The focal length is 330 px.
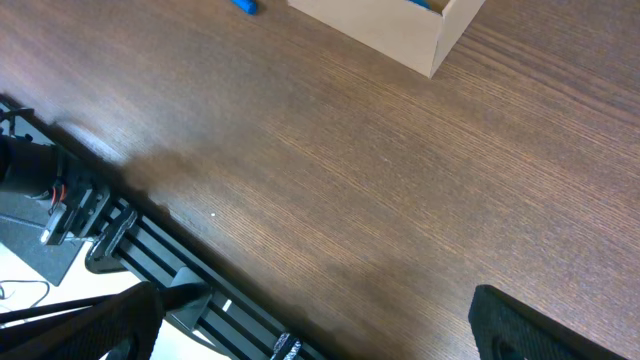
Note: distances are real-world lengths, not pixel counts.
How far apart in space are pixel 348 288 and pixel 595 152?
0.839ft

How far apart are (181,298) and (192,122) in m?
0.201

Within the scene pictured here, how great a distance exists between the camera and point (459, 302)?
0.293 metres

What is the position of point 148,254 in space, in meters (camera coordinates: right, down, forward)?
(-0.188, 0.084, 0.360)

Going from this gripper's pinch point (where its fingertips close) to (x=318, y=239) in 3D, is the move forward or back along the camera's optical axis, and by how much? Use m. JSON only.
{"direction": "forward", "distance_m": 0.237}

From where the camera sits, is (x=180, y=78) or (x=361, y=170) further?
(x=180, y=78)

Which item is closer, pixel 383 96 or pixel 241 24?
pixel 383 96

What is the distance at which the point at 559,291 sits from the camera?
0.276m

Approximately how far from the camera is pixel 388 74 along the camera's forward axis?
0.344 metres

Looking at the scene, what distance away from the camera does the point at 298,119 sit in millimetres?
359

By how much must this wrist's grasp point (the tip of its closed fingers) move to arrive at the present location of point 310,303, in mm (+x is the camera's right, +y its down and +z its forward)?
(-6, 90, 229)

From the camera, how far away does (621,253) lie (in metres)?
0.270

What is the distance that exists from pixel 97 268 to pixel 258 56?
11.97 inches

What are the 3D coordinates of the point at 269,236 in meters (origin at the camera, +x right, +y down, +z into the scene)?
(-0.050, 0.061, 0.345)

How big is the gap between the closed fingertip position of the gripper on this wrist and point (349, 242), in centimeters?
23.4

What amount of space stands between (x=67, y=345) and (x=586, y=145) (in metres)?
0.374

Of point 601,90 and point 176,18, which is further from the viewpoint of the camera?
point 176,18

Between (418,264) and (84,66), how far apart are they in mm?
503

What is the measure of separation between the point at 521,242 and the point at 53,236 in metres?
0.487

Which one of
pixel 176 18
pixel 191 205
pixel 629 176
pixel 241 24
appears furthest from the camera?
pixel 176 18

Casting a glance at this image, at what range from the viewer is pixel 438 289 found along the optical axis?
0.298 m

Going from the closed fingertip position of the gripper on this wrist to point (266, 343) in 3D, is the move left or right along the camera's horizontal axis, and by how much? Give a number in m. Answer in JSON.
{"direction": "left", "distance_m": 0.049}

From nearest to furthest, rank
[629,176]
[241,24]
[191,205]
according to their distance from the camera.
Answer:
[629,176] → [191,205] → [241,24]

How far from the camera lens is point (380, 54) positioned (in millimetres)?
350

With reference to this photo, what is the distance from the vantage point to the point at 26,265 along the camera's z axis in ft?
1.374

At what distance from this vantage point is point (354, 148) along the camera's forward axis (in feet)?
1.112

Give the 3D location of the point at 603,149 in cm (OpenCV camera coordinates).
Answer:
(25.4, -2.6, 28.5)
